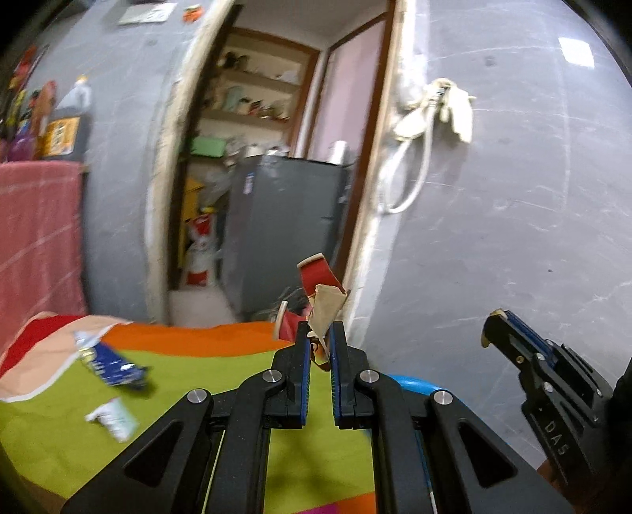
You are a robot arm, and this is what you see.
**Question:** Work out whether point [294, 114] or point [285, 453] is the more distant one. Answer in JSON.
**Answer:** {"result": "point [294, 114]"}

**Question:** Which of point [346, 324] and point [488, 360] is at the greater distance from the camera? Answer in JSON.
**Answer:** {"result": "point [346, 324]"}

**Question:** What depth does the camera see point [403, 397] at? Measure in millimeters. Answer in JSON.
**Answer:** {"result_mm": 64}

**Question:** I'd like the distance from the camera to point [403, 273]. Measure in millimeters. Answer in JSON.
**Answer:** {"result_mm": 871}

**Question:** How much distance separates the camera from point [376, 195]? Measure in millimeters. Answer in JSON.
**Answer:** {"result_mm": 839}

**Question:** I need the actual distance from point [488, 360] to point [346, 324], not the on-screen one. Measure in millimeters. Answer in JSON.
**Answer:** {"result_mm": 592}

